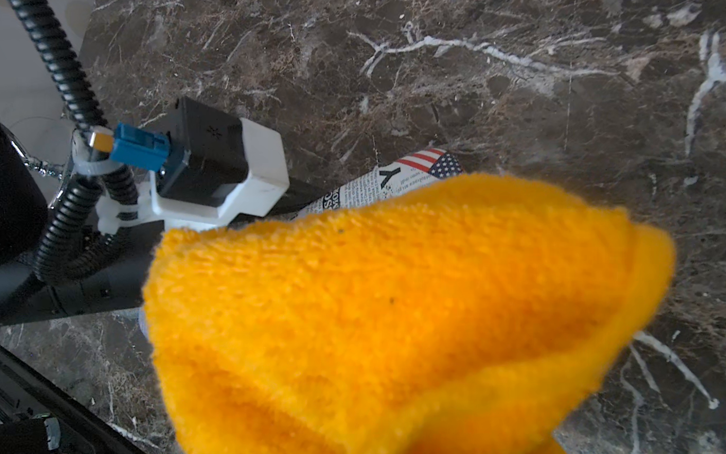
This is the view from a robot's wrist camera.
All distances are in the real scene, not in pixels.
**Question:** how far the spot at pixel <315, 6> from the spot at pixel <143, 14>
No need to be exact. Reply in plain English.
**Answer:** The real-world distance between the spot at pixel <315, 6> and the spot at pixel <143, 14> is approximately 0.33 meters.

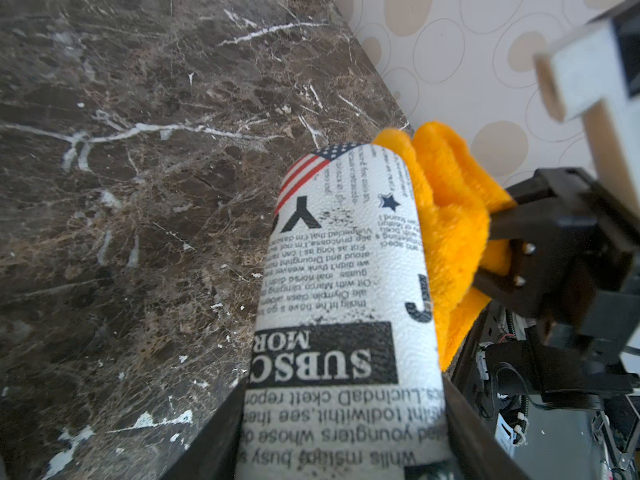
**Question:** how far the spot at pixel <349, 146> from the spot at pixel <381, 85>
No need to be exact. Reply in plain English.
**Answer:** The real-world distance between the spot at pixel <349, 146> and the spot at pixel <381, 85> is approximately 0.50 meters.

